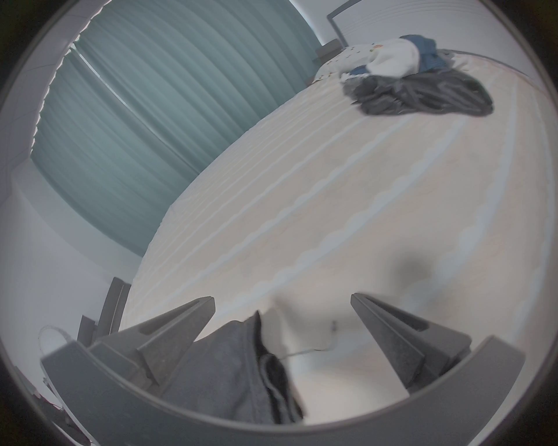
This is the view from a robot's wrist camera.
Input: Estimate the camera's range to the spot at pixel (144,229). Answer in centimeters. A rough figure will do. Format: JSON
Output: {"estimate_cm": 152}
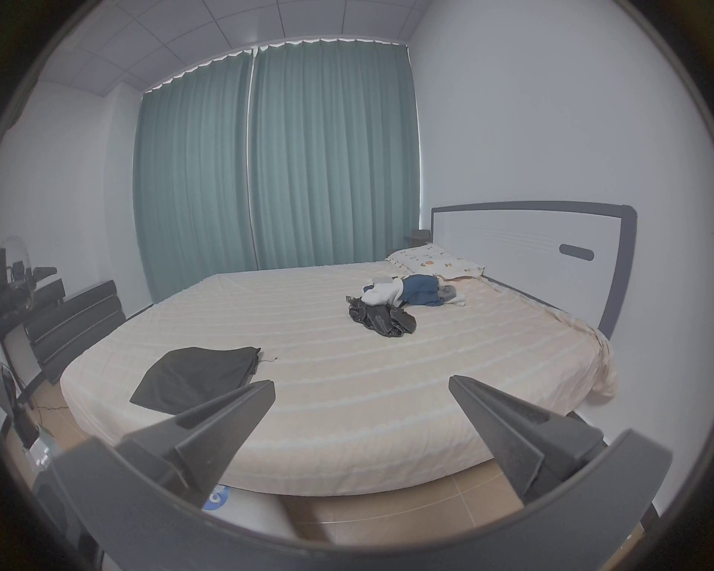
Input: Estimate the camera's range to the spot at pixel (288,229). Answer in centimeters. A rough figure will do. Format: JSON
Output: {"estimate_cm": 178}
